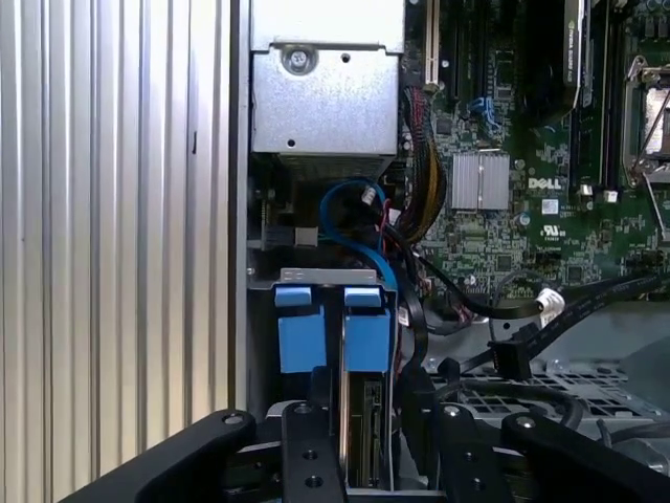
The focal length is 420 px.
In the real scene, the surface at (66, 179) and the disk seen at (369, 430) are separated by 31.1 cm, point to point.
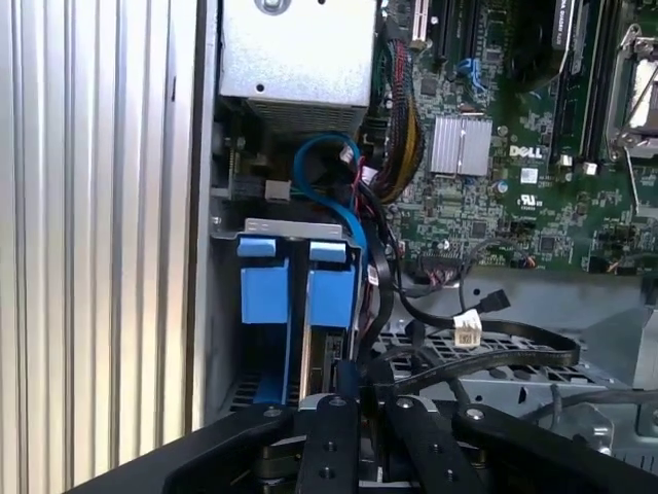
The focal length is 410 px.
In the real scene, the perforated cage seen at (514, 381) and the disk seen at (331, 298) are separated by 15.0 cm, point to point.
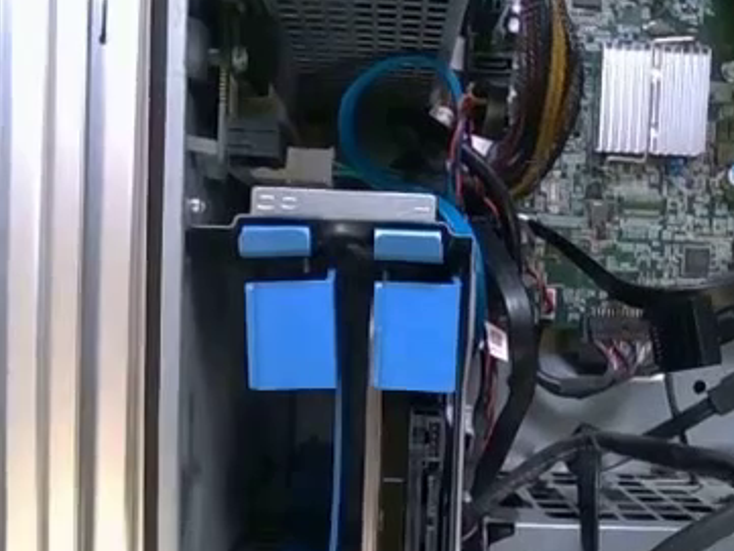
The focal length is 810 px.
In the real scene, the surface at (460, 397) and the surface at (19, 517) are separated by 23.9 cm, point to point.
